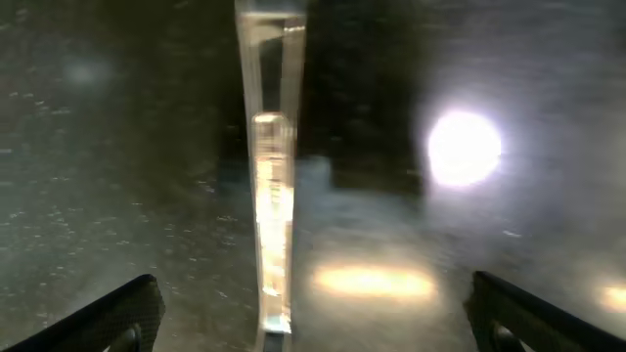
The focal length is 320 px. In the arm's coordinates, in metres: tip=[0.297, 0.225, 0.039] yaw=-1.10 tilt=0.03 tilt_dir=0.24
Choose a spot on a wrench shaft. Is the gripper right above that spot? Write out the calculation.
Wrench shaft: at (272, 197)
Going straight down, the gripper lands at: (311, 231)
Error right in the picture ≈ -0.015 m
Error up in the picture ≈ 0.014 m
Picture right, in the arm's axes = (cos(yaw), sin(yaw)) = (cos(-1.10), sin(-1.10)) = (0.454, -0.891)
Picture up, in the arm's axes = (-sin(yaw), cos(yaw)) = (0.891, 0.454)
Move = error right · picture right + error up · picture up = -0.015 · (0.454, -0.891) + 0.014 · (0.891, 0.454) = (0.006, 0.020) m
Goal = tip + move = (0.297, 0.225) + (0.006, 0.020) = (0.303, 0.245) m
Length of the move = √(0.006² + 0.020²) = 0.021 m
Lined up (within 0.02 m)? 0.021 ≥ 0.02, so no
